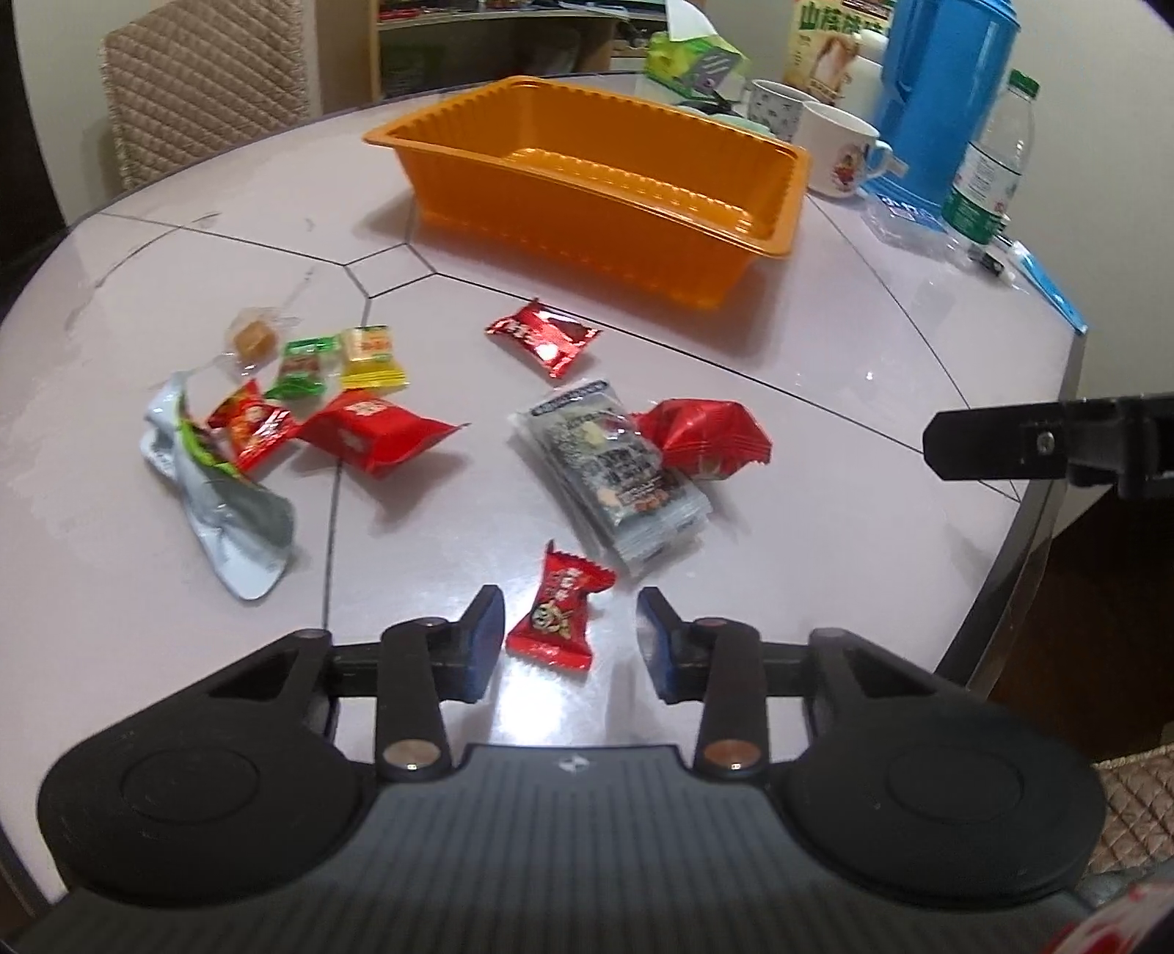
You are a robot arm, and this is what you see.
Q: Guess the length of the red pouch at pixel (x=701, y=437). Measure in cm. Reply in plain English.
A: 5.1 cm or so.
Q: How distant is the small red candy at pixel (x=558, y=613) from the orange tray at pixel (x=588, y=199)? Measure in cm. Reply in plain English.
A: About 21.9 cm.
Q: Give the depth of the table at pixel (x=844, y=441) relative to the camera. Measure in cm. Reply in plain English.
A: It's about 26.8 cm away.
